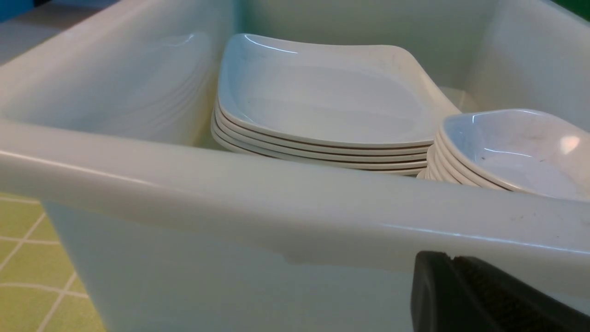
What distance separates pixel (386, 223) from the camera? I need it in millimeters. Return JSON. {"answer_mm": 114}
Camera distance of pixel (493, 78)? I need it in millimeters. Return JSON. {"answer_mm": 506}
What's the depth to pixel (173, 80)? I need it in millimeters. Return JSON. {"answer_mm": 342}
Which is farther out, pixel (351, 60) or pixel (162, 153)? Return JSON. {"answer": "pixel (351, 60)"}
